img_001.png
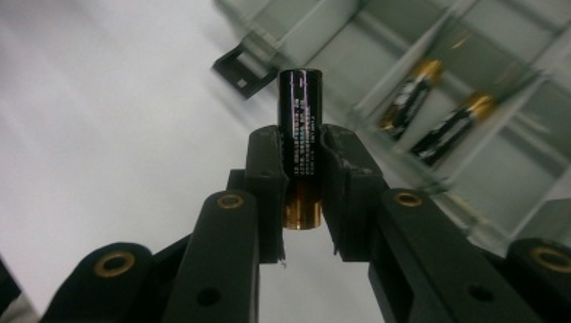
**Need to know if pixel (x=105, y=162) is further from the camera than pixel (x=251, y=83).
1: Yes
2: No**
1: Yes

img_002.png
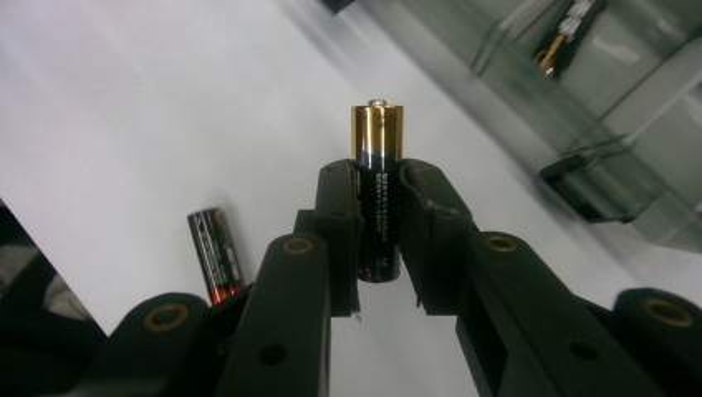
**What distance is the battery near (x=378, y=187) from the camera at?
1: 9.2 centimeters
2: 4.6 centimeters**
1: 9.2 centimeters

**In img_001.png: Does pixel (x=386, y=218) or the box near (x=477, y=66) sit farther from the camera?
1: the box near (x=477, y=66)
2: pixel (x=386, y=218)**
1: the box near (x=477, y=66)

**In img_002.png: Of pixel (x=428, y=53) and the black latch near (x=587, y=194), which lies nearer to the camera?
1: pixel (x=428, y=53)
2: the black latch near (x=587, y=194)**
2: the black latch near (x=587, y=194)

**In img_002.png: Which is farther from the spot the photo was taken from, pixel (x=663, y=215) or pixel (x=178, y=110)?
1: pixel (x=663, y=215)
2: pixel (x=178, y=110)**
2: pixel (x=178, y=110)

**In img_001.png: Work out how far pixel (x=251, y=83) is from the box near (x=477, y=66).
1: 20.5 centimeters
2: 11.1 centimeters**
2: 11.1 centimeters

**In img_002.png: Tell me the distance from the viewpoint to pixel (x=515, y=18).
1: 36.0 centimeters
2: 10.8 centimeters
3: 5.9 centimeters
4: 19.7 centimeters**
2: 10.8 centimeters

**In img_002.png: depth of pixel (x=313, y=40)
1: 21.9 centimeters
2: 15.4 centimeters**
2: 15.4 centimeters

